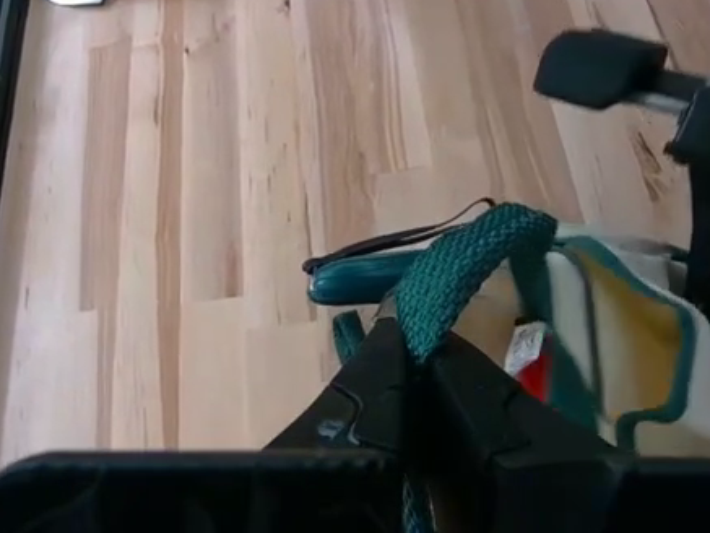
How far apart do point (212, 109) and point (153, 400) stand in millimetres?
214

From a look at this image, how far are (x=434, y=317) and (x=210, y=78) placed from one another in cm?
37.2

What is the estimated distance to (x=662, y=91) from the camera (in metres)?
0.211

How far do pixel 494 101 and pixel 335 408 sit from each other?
13.62 inches

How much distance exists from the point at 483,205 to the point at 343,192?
0.309 ft

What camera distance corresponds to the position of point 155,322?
1.128 ft

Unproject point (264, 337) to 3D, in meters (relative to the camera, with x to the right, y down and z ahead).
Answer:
(-0.057, 0.044, 0.332)

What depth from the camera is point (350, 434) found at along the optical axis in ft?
0.204

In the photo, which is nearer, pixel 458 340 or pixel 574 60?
pixel 458 340

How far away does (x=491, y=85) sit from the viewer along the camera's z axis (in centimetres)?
37.5

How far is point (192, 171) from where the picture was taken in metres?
0.380

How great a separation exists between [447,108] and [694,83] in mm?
187

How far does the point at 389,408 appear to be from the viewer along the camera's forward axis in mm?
69

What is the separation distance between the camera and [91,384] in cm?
33.4

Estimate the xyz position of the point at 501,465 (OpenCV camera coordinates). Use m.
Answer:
(0.016, 0.022, 0.057)

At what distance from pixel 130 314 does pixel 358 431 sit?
321 millimetres

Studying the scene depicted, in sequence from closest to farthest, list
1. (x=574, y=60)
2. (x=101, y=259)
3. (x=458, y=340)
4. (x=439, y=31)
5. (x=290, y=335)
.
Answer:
(x=458, y=340), (x=574, y=60), (x=290, y=335), (x=101, y=259), (x=439, y=31)

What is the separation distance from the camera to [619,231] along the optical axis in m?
0.328

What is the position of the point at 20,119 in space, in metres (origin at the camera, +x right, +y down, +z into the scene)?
(-0.264, -0.116, 0.413)

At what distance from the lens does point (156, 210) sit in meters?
0.372

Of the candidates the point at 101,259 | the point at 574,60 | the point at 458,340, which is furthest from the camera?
the point at 101,259

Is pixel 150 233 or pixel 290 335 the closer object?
pixel 290 335

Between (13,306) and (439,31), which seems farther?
(439,31)
